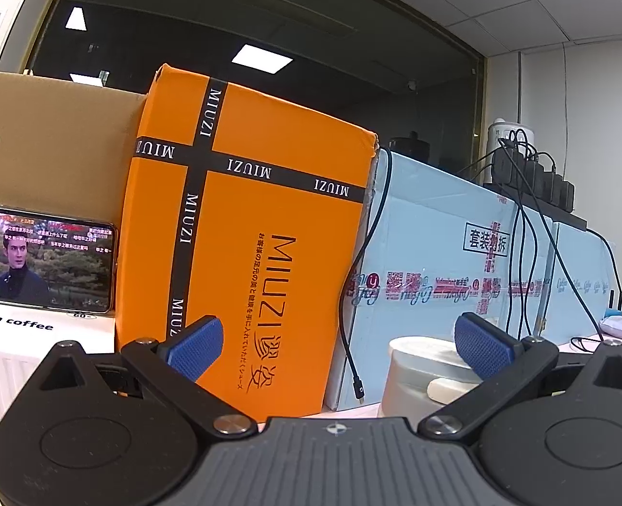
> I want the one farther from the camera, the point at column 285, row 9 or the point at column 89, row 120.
It's the point at column 285, row 9.
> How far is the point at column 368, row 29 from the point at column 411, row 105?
About 1.1 m apart.
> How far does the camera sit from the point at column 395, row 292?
0.4 m from the camera.
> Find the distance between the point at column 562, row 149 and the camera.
Around 2.2 m.
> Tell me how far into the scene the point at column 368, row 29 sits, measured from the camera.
Somewhere near 2.6 m.
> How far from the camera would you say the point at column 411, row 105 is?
I'd estimate 3.5 m.
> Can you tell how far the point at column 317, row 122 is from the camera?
I'd say 0.3 m.
